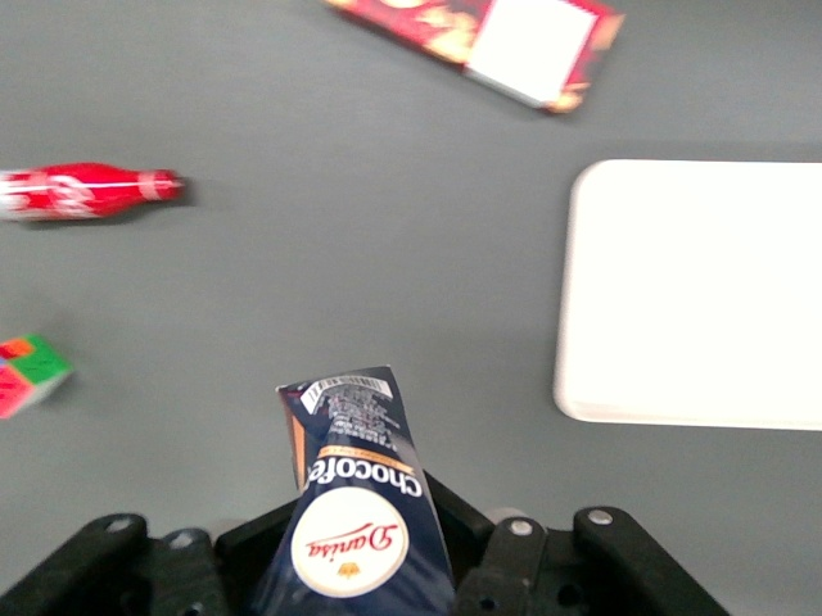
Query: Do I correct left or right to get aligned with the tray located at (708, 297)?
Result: right
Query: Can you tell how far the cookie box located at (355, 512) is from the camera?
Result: 0.092 m
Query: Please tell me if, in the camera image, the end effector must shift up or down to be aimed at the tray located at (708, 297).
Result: up
